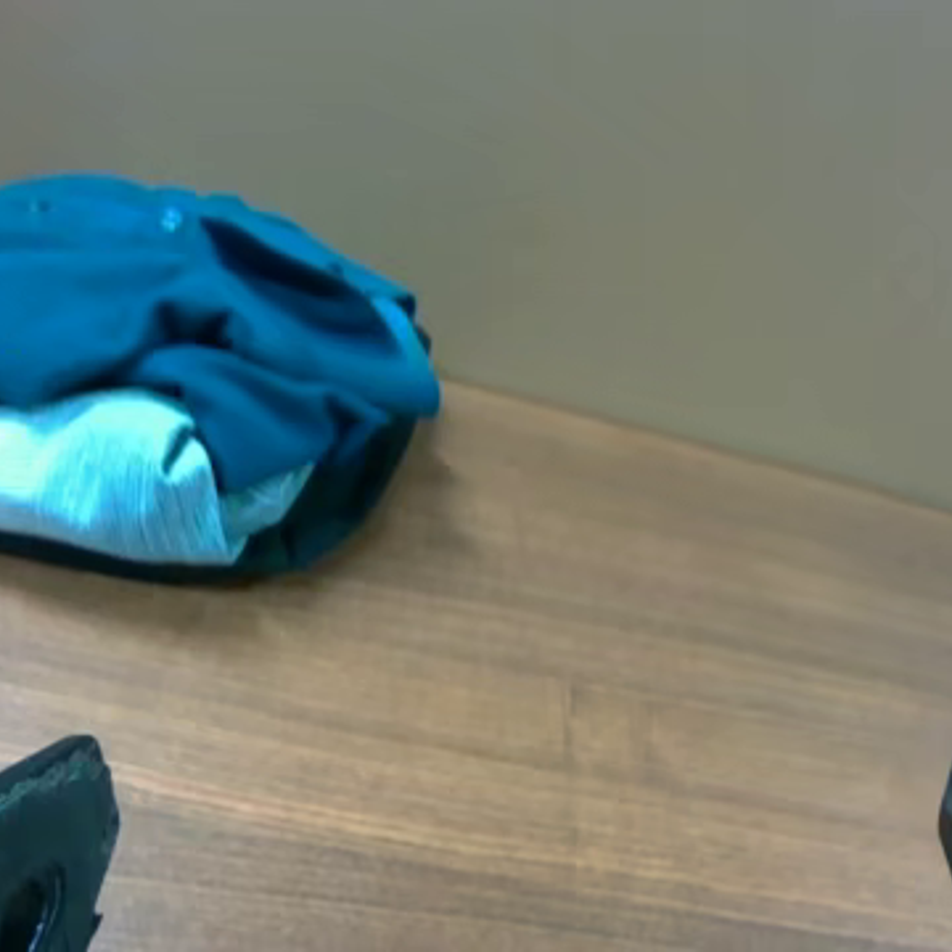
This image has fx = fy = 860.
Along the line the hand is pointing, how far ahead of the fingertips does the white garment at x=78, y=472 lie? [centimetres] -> 21.1 cm
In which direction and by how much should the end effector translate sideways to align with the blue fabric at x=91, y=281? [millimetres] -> Left by 183 mm
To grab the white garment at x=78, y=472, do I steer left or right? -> Left
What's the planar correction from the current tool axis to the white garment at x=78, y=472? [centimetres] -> Left by 16.7 cm, down by 6.4 cm
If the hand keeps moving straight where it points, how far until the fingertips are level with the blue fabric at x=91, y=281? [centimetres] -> 28.1 cm
